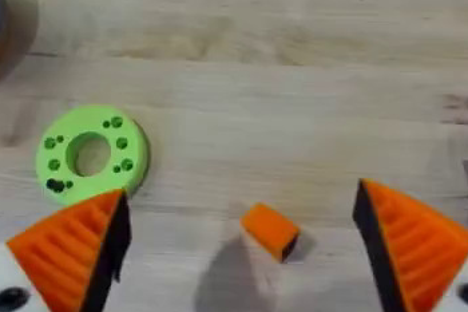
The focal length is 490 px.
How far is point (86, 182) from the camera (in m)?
0.393
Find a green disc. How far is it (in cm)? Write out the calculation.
Location: (92, 122)
Opposite edges: (37, 161), (146, 144)
Span in the image = sqrt((146 - 37)**2 + (161 - 144)**2) = 110 px
Physical span ~ 9.2 cm
Depth = focal length * physical span / span in the image = 490 * 9.2 / 110 = 41.0 cm
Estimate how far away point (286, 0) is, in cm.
44.7
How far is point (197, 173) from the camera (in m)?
0.408
